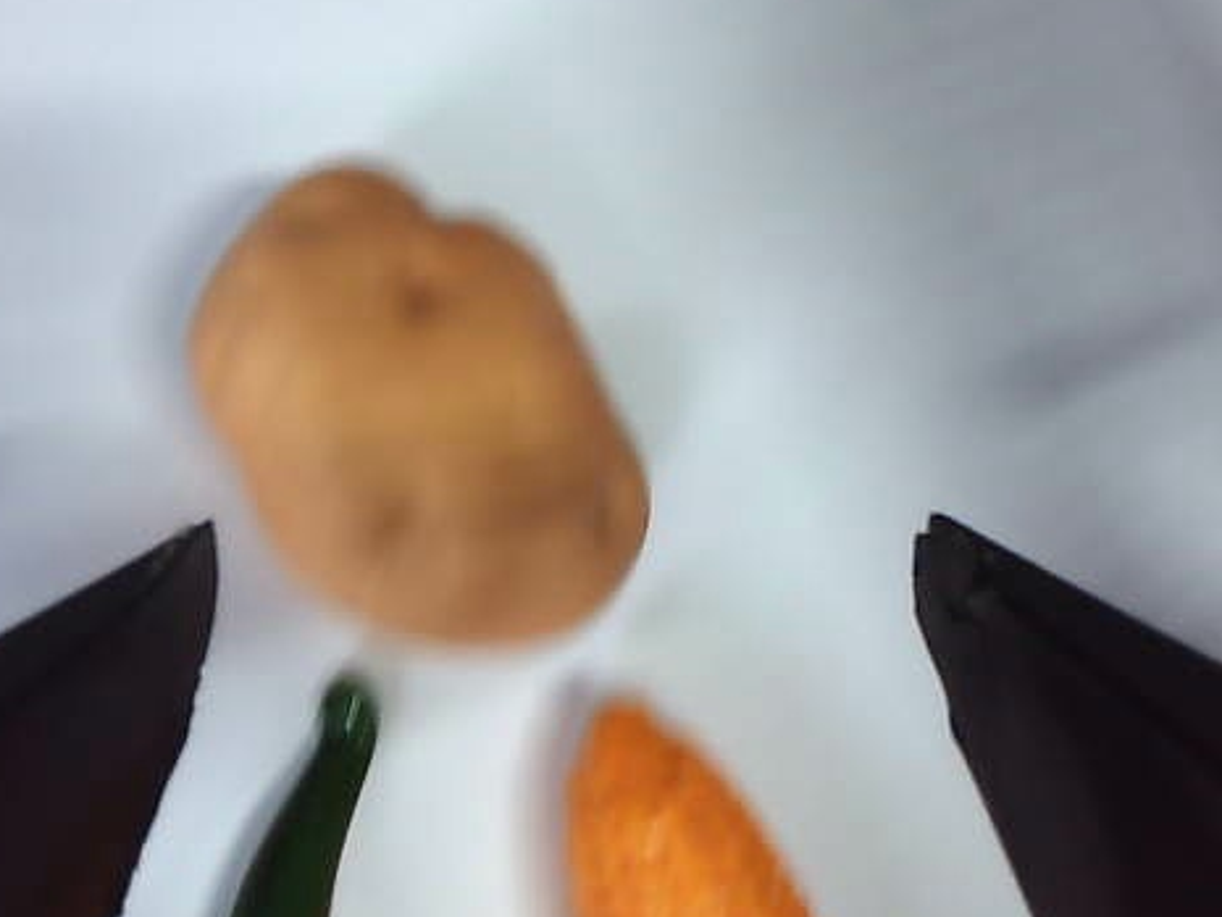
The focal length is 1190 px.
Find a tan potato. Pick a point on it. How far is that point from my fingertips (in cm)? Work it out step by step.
Where the fingertips would meet: pixel (570, 560), depth ≈ 13.3 cm
Tan potato: pixel (403, 395), depth ≈ 19.2 cm
Ahead = object depth − fingertip depth = 19.2 − 13.3 = 5.9 cm
Right of the fingertips ≈ -2.7 cm
Down from the fingertips ≈ -1.5 cm
Distance = √(ahead² + right² + down²) = √(5.9² + (-2.7)² + (-1.5)²) = 6.7 cm
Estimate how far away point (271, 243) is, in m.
0.200
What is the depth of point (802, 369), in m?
0.293
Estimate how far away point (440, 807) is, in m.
0.236
